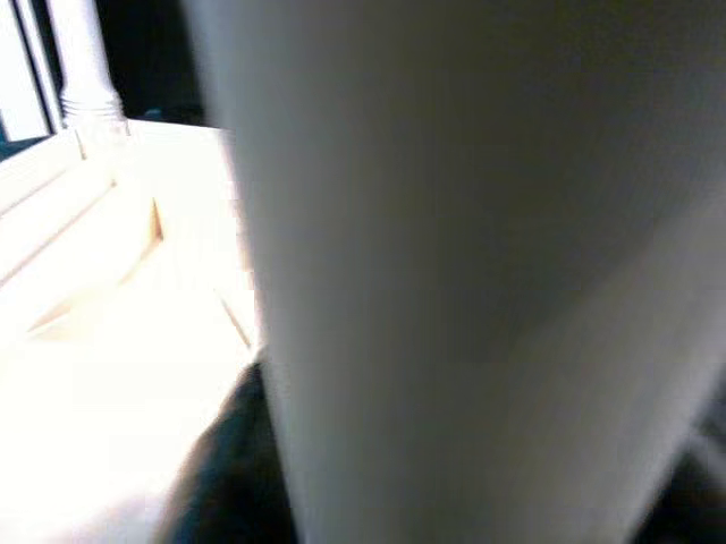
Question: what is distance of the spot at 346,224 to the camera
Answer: 48 mm

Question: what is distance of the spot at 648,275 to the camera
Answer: 50 mm

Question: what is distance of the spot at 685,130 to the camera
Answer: 44 mm

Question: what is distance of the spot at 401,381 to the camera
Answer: 54 mm

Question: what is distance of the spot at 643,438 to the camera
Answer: 60 mm

